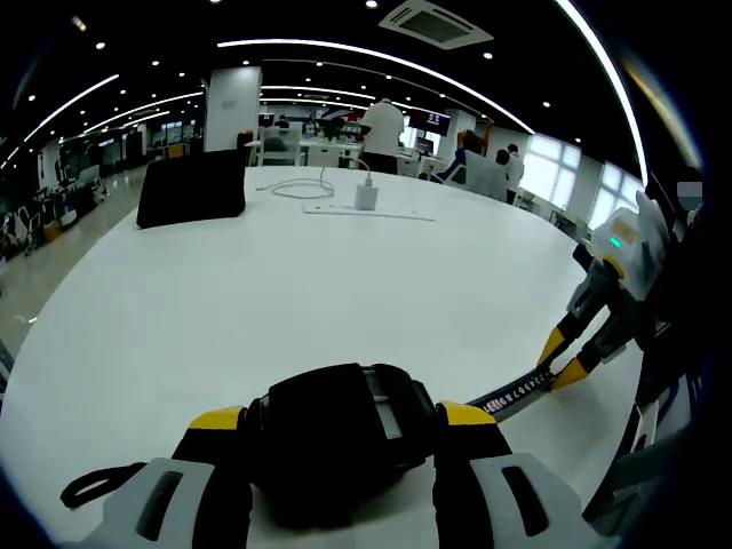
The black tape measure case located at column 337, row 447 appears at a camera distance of 66 millimetres.
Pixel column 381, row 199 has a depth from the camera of 608 millimetres.
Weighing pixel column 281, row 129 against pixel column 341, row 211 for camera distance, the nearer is pixel column 341, row 211.
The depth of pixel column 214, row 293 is 227 millimetres.
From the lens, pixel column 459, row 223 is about 558 millimetres away.
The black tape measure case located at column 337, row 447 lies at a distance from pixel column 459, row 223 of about 601 millimetres.
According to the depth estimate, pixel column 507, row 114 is 3615 millimetres from the camera.
